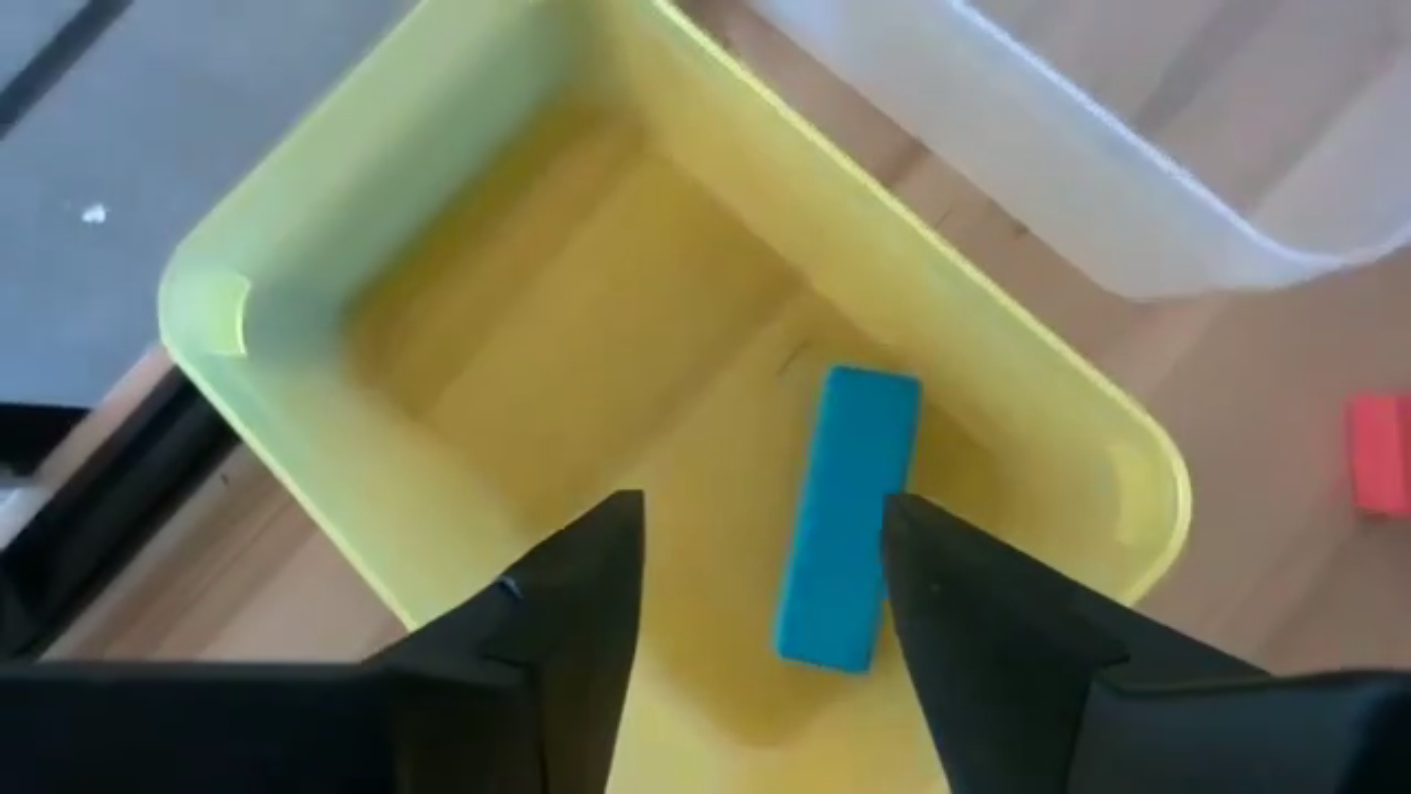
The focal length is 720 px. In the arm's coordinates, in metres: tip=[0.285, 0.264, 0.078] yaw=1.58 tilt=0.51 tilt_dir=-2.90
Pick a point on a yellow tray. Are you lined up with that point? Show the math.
Yellow tray: pixel (400, 331)
Going straight down, the gripper lands at: (789, 520)
Offset right in the picture ≈ -0.113 m
Offset up in the picture ≈ 0.055 m
Picture right, in the arm's axes = (cos(yaw), sin(yaw)) = (cos(1.58), sin(1.58)) = (-0.009, 1.000)
Picture up, in the arm's axes = (-sin(yaw), cos(yaw)) = (-1.000, -0.009)
Move = offset right * picture right + offset up * picture up = -0.113 * (-0.009, 1.000) + 0.055 * (-1.000, -0.009) = (-0.054, -0.113) m
Goal = tip + move = (0.285, 0.264) + (-0.054, -0.113) = (0.231, 0.151) m
Distance to move = sqrt((-0.054)^2 + (-0.113)^2) = 0.125 m
Lined up (within 0.02 m)? 0.125 >= 0.02, so no
